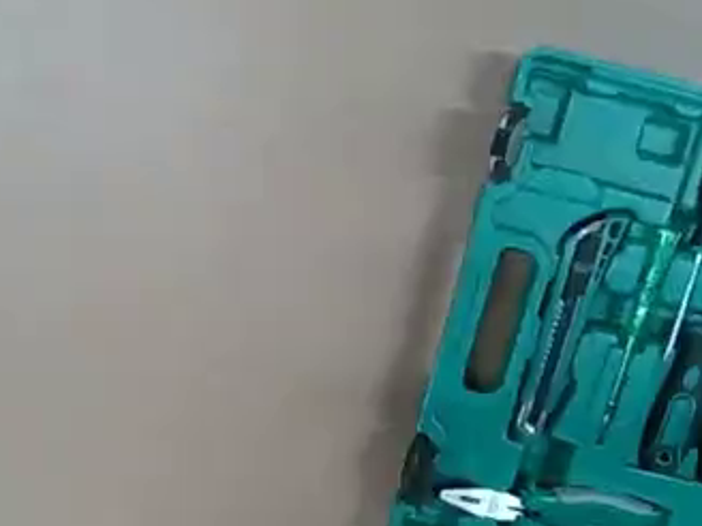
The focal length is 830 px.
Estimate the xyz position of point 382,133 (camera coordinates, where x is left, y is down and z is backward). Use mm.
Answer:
(-20, -87, -574)

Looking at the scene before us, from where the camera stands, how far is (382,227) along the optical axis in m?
0.58

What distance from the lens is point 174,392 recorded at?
0.59m

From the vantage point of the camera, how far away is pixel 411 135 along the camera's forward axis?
57.6 cm

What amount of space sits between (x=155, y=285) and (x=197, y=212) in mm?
60

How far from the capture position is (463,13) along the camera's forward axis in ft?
1.86

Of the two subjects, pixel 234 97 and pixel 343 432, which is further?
pixel 343 432

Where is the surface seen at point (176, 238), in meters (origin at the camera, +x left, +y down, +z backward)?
(0.122, -0.017, -0.573)

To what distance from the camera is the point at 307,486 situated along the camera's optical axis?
0.61 metres

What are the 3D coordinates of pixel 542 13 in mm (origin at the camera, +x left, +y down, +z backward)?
(-126, -165, -572)

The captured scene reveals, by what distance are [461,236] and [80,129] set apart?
0.891 feet

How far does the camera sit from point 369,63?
567mm

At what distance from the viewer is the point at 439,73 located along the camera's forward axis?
1.877ft

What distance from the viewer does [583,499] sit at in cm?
59.7

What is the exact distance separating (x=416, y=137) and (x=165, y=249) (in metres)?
0.19

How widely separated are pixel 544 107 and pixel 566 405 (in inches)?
7.99

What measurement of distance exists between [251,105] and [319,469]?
0.869ft

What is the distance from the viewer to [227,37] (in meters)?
0.56

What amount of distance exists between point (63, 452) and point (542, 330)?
353 millimetres

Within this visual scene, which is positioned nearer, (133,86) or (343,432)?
(133,86)
